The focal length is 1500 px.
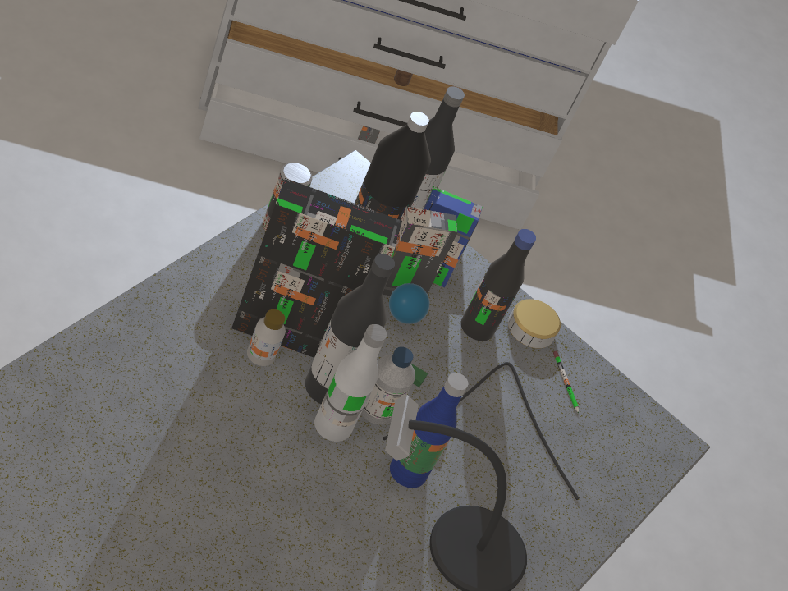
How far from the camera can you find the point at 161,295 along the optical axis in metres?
2.353

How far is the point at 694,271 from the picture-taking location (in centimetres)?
374.5

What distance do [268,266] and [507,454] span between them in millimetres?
483

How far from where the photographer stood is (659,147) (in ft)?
13.208

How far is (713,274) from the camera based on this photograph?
12.333 feet

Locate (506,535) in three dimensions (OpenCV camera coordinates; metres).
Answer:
(0.168, 0.357, 2.232)

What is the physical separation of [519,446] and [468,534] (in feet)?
0.711

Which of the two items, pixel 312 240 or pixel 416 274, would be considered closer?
pixel 312 240

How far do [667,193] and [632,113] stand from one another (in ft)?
0.967

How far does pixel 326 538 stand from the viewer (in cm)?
215.6

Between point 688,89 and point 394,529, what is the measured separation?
2.383m

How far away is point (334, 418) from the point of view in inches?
87.84

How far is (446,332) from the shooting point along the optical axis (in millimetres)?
2484

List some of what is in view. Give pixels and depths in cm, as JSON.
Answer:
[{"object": "bottle", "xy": [267, 338], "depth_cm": 227.4}]

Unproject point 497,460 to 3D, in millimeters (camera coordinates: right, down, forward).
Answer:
(140, 226, 2046)

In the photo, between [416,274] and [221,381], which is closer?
[221,381]

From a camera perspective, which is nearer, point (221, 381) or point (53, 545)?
point (53, 545)

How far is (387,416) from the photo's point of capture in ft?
7.560
